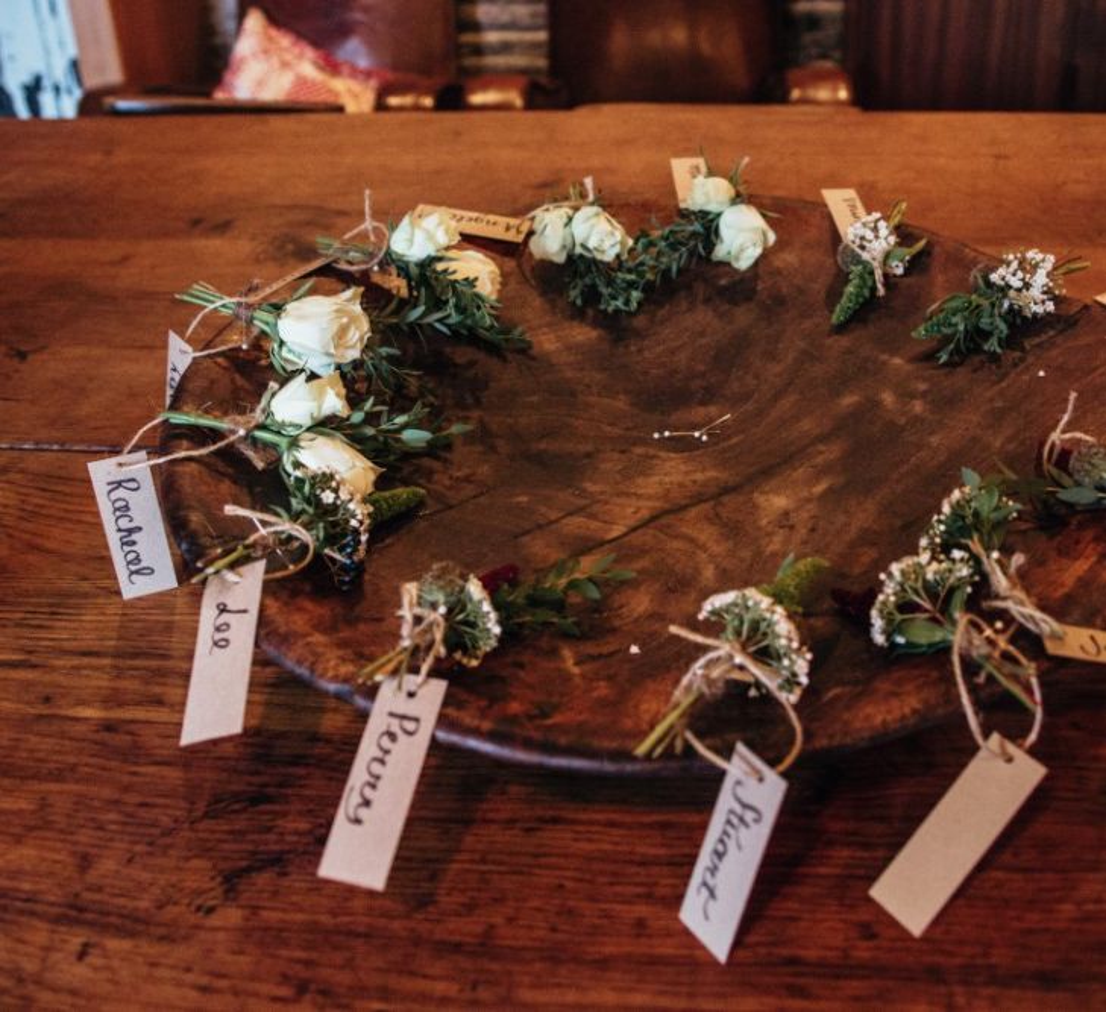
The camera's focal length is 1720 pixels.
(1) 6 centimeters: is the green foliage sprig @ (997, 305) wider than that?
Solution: no
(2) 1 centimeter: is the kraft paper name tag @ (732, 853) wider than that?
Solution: yes
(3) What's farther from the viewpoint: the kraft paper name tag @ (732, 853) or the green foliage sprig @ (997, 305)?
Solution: It's the green foliage sprig.
